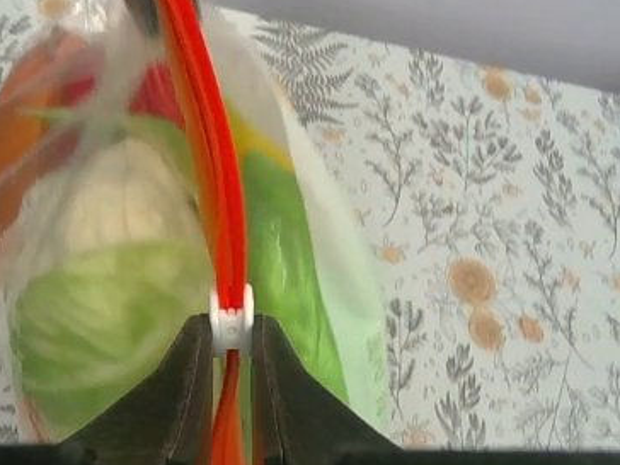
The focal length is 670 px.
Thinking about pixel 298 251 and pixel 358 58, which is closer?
pixel 298 251

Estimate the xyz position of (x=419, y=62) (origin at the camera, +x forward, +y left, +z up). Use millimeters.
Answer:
(646, -102, 160)

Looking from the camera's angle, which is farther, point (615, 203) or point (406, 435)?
point (615, 203)

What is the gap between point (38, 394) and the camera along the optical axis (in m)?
0.16

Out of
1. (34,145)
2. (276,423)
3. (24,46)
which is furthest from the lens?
(24,46)

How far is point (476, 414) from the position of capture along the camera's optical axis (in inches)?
18.58

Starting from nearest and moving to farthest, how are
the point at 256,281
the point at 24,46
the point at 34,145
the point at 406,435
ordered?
the point at 256,281 < the point at 34,145 < the point at 406,435 < the point at 24,46

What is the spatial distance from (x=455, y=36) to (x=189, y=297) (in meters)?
0.59

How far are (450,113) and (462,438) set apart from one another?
295 millimetres

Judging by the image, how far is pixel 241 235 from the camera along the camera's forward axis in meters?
0.13

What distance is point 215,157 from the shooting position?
5.05 inches

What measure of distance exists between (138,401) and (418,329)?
1.366 ft

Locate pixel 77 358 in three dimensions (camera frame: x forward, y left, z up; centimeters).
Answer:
(15.5, 5.6, -3.0)

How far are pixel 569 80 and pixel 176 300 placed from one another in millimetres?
677

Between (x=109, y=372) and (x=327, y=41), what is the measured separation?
1.696 feet

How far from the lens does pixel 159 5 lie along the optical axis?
119 millimetres

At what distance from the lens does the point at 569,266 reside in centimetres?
56.8

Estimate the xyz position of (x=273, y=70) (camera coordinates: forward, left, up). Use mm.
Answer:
(582, 33, 140)

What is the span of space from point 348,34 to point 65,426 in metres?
0.59

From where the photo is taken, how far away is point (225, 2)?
2.130ft

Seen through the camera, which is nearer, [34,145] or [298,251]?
[298,251]

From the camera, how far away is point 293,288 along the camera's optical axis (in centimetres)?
15.4

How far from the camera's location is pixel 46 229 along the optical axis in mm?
170
